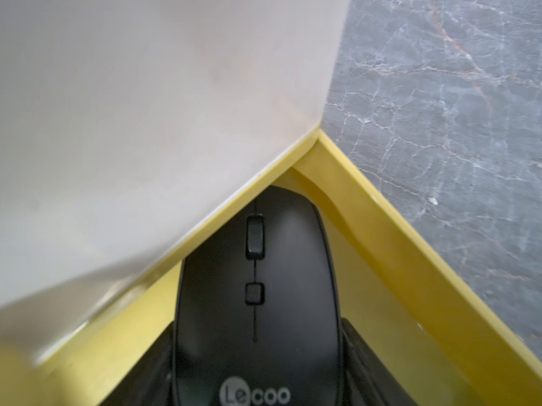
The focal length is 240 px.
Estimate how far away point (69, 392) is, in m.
0.12
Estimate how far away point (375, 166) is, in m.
0.14
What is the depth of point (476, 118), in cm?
14.6
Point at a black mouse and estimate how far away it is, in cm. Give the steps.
Position in the image: (257, 345)
Endpoints: (177, 302), (337, 301)
Size in pixels = sqrt((337 - 177)^2 + (302 - 301)^2) = 160 px
True size ≈ 5.5 cm
Distance from the camera = focal length * true size / size in pixels = 240 * 5.5 / 160 = 8.2 cm
